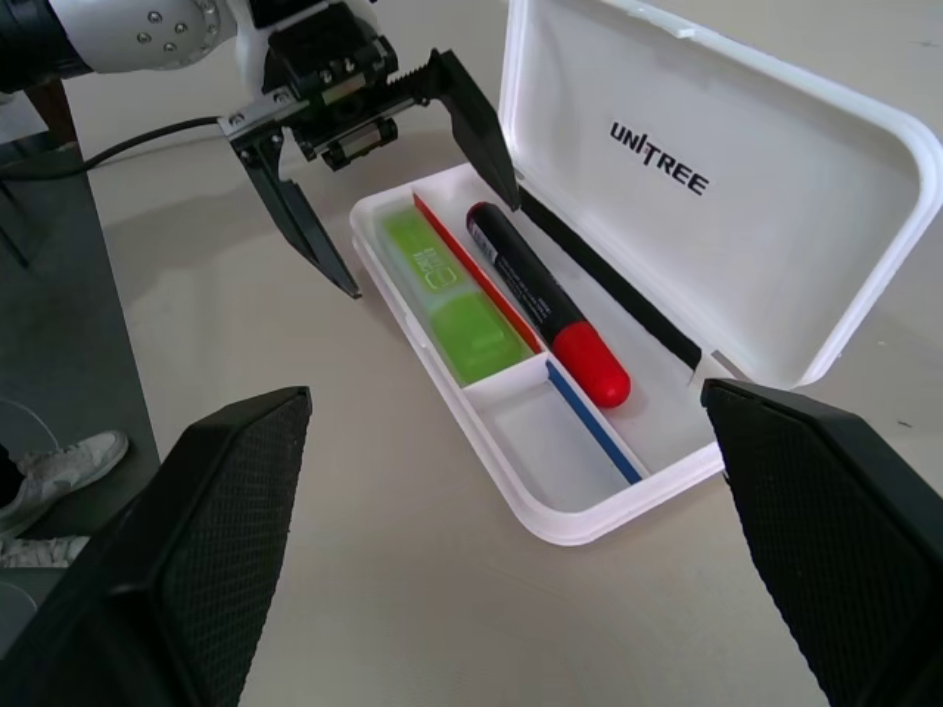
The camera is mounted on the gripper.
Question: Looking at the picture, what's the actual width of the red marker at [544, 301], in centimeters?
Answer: 1.8

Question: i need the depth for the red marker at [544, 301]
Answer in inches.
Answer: 9.3

